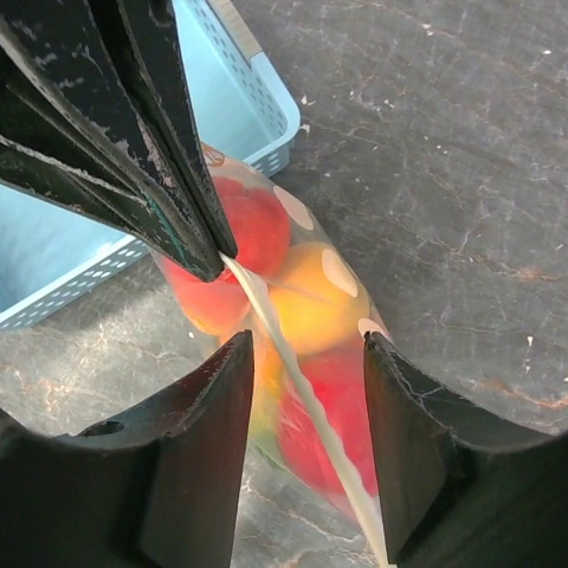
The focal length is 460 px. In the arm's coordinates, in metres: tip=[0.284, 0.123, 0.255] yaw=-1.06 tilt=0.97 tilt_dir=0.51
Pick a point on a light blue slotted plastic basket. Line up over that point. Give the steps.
Light blue slotted plastic basket: at (18, 257)
Going straight down, the gripper lands at: (308, 333)
Error right in the image ≈ -0.250 m
Error up in the image ≈ 0.059 m
Image right, in the arm's axes = (cos(yaw), sin(yaw)) = (cos(-1.06), sin(-1.06)) = (0.489, -0.872)
Image up, in the arm's axes = (-sin(yaw), cos(yaw)) = (0.872, 0.489)
Move = error right · image right + error up · image up = -0.250 · (0.489, -0.872) + 0.059 · (0.872, 0.489) = (-0.071, 0.247) m
Target = tip + move = (0.284, 0.123) + (-0.071, 0.247) = (0.213, 0.370) m
Length of the move = √((-0.071)² + 0.247²) = 0.257 m
Lined up to begin with (within 0.02 m)? 0.257 ≥ 0.02, so no
